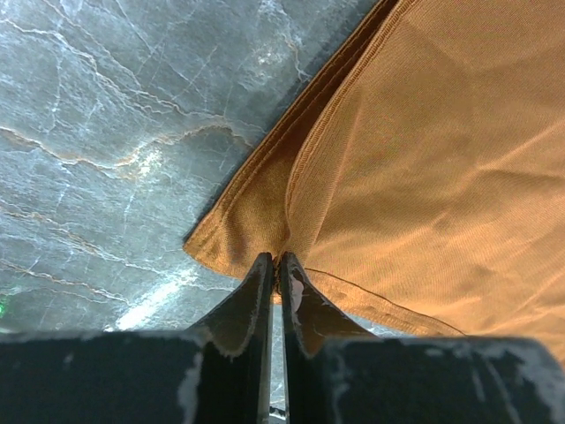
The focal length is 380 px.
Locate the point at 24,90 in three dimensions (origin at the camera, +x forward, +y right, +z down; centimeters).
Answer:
(11.5, -7.9, -3.7)

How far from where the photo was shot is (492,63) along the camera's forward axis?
146mm

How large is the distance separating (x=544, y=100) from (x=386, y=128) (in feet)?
0.238

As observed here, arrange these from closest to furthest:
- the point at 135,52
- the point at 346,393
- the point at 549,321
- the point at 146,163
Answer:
1. the point at 346,393
2. the point at 135,52
3. the point at 146,163
4. the point at 549,321

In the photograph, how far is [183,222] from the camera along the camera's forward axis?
0.531 ft

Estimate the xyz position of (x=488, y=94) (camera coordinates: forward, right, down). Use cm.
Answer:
(15.5, 8.4, -4.8)

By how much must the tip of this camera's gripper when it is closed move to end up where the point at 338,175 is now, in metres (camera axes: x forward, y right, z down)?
(0.013, 0.026, -0.035)

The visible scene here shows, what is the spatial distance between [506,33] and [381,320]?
172mm

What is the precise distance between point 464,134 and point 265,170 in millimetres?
89

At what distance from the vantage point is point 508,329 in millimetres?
299

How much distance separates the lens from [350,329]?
0.079m

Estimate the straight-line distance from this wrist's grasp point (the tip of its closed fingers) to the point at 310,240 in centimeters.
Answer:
3.6

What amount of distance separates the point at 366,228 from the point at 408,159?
39 mm

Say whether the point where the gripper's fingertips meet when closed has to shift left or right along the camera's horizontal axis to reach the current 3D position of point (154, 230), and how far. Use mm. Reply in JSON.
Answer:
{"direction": "left", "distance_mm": 52}

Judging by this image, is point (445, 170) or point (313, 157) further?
point (445, 170)

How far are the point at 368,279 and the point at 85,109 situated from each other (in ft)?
0.531

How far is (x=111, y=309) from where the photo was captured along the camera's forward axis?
187 mm

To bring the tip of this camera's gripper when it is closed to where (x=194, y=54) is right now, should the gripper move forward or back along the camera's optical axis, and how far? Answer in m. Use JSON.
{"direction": "back", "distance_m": 0.030}

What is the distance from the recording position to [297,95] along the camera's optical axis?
13.6 centimetres

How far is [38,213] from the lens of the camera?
5.66 inches

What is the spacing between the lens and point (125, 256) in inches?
6.57

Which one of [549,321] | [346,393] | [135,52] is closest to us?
[346,393]

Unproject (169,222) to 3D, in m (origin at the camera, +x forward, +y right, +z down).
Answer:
(0.160, -0.047, 0.004)

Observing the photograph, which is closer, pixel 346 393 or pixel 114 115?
pixel 346 393

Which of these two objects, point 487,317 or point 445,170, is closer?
point 445,170

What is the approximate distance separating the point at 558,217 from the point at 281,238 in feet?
0.546

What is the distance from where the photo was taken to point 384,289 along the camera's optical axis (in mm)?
225
